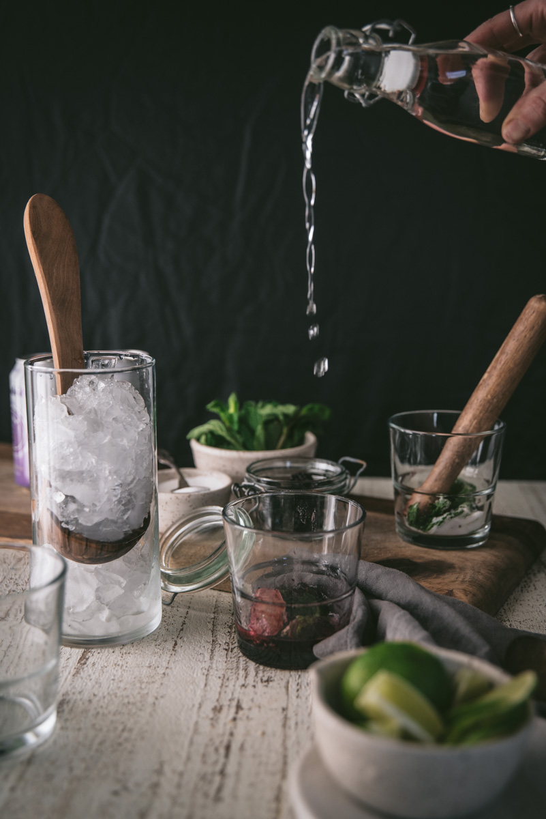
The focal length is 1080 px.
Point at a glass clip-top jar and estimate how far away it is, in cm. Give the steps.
Location: (299, 476)
Edges: (234, 483), (365, 468)
Apparent size = √((365 − 234)² + (483 − 468)²) = 132 px
Actual size ≈ 10.5 cm
Distance = focal length × actual size ÷ apparent size = 1080 × 10.5 ÷ 132 = 85.9 cm
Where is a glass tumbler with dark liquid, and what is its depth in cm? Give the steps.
Location: (292, 572)
Edges: (277, 667), (303, 493)
Apparent size = √((303 − 277)² + (667 − 493)²) = 176 px
Actual size ≈ 10.4 cm
Distance = focal length × actual size ÷ apparent size = 1080 × 10.4 ÷ 176 = 63.8 cm
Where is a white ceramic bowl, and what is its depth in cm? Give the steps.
Location: (243, 457)
Edges: (194, 460), (315, 449)
Apparent size = √((315 − 194)² + (460 − 449)²) = 121 px
Actual size ≈ 10.4 cm
Distance = focal length × actual size ÷ apparent size = 1080 × 10.4 ÷ 121 = 92.8 cm
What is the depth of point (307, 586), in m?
0.653
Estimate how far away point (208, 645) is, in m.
0.667
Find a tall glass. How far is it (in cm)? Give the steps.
Location: (98, 491)
Edges: (86, 353), (113, 643)
Apparent size = √((113 − 86)² + (643 − 353)²) = 291 px
Actual size ≈ 17.1 cm
Distance = focal length × actual size ÷ apparent size = 1080 × 17.1 ÷ 291 = 63.5 cm
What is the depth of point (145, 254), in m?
1.176
